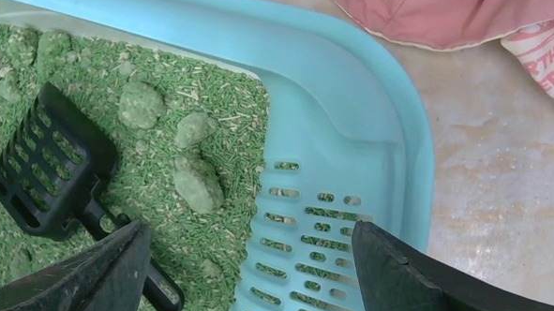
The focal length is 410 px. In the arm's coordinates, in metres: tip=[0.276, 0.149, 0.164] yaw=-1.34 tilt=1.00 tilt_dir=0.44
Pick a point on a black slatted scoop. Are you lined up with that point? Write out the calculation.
Black slatted scoop: pixel (54, 169)
Going straight down, the gripper lands at: (286, 224)
Gap right in the image ≈ -0.196 m
Gap up in the image ≈ 0.038 m
Image right, in the arm's axes = (cos(yaw), sin(yaw)) = (cos(-1.34), sin(-1.34)) = (0.229, -0.973)
Image up, in the arm's axes = (-sin(yaw), cos(yaw)) = (0.973, 0.229)
Move = gap right × image right + gap up × image up = -0.196 × (0.229, -0.973) + 0.038 × (0.973, 0.229) = (-0.008, 0.199) m
Target = tip + move = (0.276, 0.149) + (-0.008, 0.199) = (0.268, 0.348) m
Distance to move = √((-0.008)² + 0.199²) = 0.199 m
Lined up (within 0.02 m)? 0.199 ≥ 0.02, so no
